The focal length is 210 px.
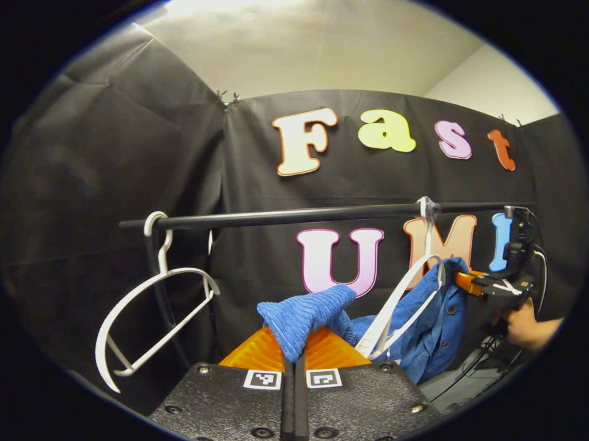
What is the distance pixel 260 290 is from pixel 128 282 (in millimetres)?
481

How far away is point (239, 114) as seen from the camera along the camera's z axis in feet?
2.686

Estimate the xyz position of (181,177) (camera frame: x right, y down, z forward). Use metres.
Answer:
(-0.348, -0.153, 0.542)

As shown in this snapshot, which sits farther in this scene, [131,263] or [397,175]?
[397,175]

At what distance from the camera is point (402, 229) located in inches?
26.32

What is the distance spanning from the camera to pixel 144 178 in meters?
0.391

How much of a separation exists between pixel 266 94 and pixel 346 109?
431mm

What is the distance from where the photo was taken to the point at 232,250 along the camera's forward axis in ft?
2.378

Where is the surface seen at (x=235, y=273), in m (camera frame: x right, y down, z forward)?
(-0.223, 0.225, 0.711)

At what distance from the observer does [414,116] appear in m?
0.663

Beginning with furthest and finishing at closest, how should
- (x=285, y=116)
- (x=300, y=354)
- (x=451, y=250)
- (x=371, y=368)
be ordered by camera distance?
(x=285, y=116) > (x=451, y=250) > (x=300, y=354) > (x=371, y=368)

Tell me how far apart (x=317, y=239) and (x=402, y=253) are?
32.6 cm

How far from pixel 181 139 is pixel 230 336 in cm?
85.7

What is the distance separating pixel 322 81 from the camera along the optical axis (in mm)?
810

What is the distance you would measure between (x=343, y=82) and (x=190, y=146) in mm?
835

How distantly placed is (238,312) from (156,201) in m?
0.545

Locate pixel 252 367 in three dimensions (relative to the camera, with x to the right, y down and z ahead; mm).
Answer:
(-20, 79, 69)

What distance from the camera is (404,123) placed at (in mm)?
664

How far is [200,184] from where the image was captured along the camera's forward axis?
0.640 metres

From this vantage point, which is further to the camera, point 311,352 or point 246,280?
point 246,280

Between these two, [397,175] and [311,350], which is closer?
[311,350]

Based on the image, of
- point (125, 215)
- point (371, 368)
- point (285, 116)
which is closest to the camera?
point (371, 368)

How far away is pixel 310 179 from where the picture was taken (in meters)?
0.737
